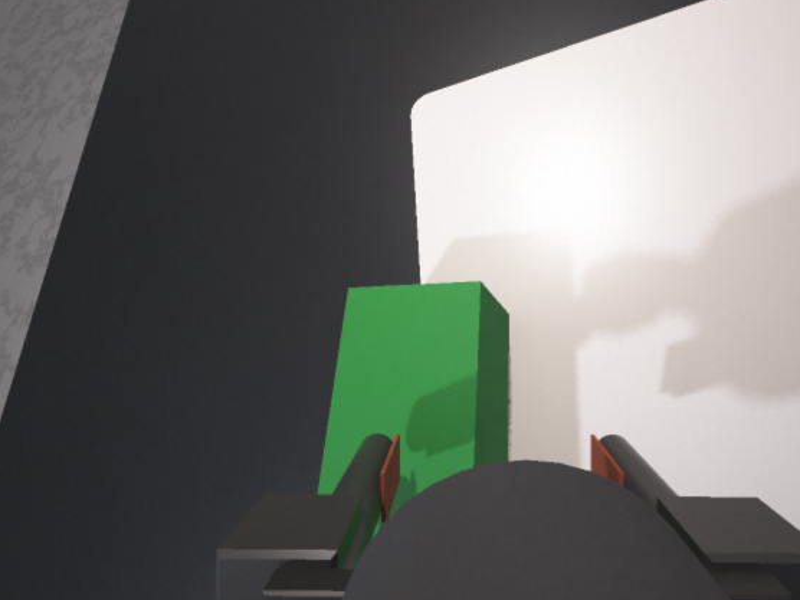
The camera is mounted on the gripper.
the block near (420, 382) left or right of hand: Left
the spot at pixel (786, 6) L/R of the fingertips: Right
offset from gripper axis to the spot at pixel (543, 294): Right by 2.8cm and up by 4.7cm
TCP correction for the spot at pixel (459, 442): Left by 1.1cm and up by 0.2cm
